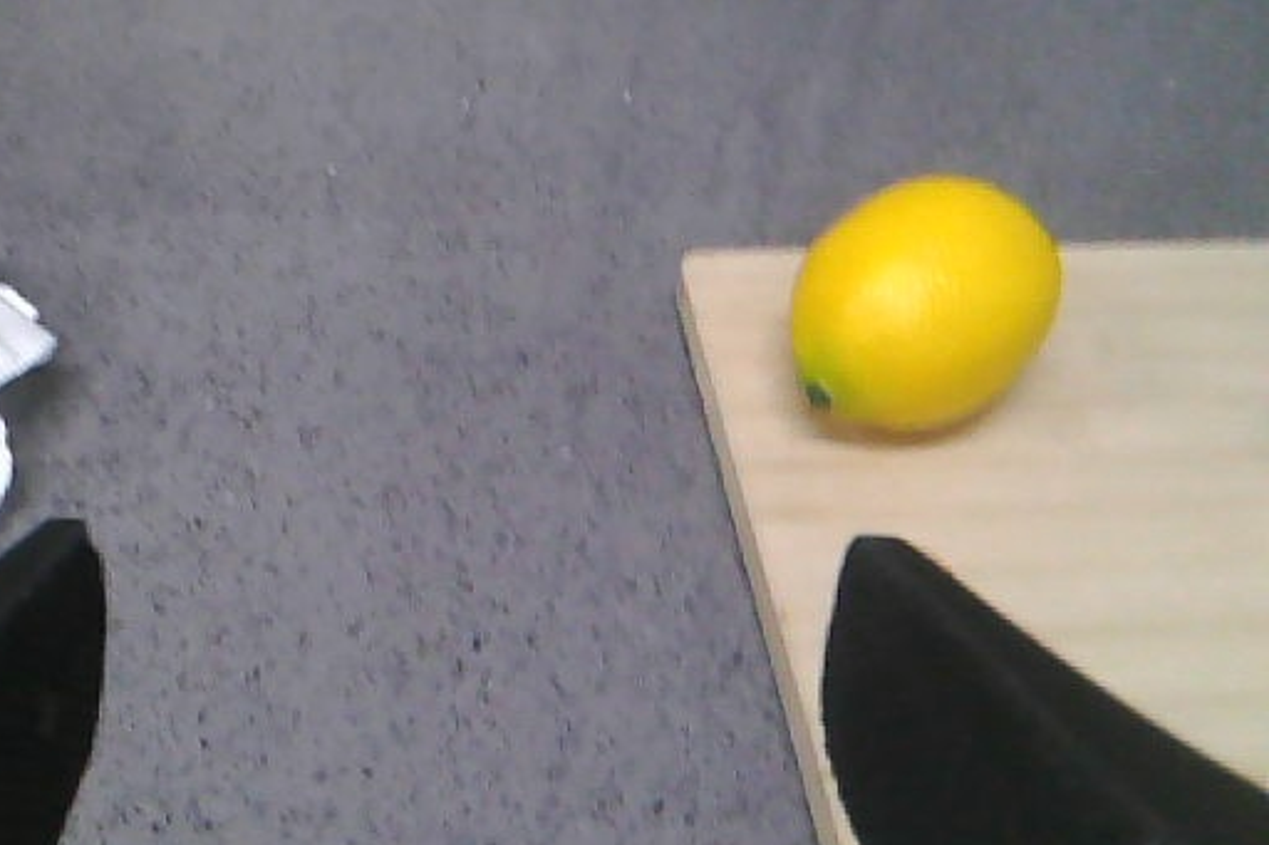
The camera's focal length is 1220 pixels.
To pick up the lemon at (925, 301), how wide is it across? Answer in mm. The lemon at (925, 301): about 71 millimeters.
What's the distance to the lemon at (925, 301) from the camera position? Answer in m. Maybe 0.330 meters.
